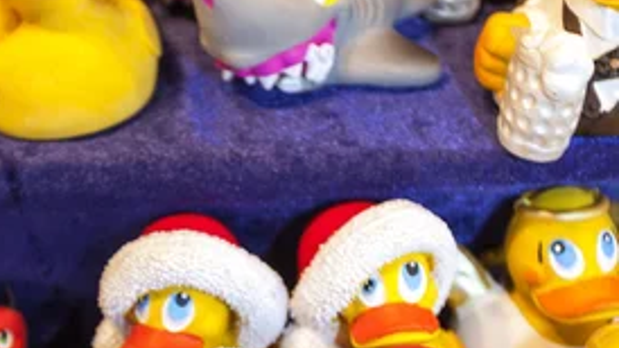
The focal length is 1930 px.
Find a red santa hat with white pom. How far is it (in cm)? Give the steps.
Location: (193, 272)
Edges: (100, 285), (279, 279)
Span in pixels = √((279 - 100)² + (285 - 279)²) = 179 px
Physical span ≈ 5.7 cm
Depth = focal length · physical span / span in pixels = 1930 · 5.7 / 179 = 61.5 cm
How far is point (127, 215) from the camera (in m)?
0.68
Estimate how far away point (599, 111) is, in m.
0.66
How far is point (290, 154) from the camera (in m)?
0.67
